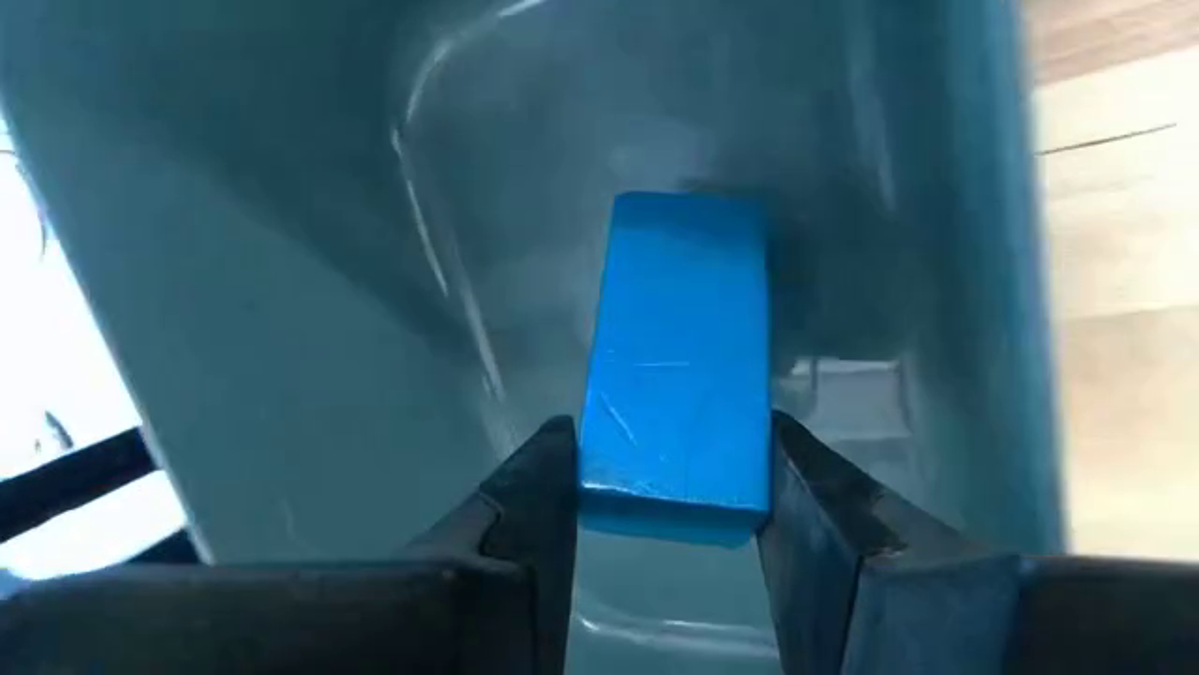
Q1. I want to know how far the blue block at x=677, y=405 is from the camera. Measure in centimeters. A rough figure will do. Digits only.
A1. 10

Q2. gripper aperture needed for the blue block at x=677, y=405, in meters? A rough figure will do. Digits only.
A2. 0.03

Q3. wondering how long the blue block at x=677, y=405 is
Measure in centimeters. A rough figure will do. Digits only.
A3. 6

